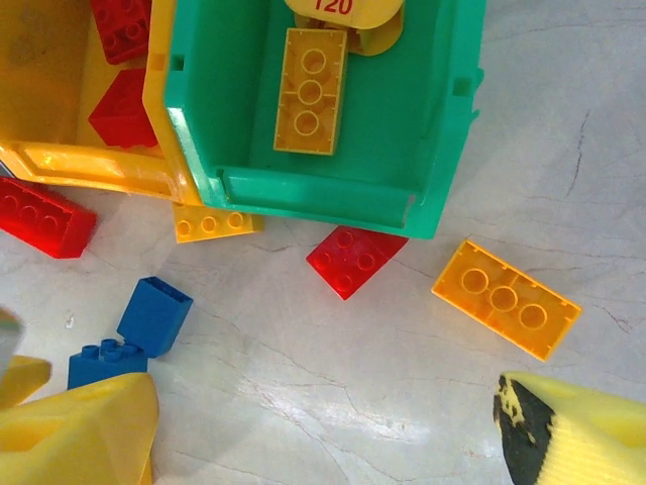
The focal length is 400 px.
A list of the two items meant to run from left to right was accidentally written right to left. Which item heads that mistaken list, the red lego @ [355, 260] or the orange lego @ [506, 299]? the orange lego
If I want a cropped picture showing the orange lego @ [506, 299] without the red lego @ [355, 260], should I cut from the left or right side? left
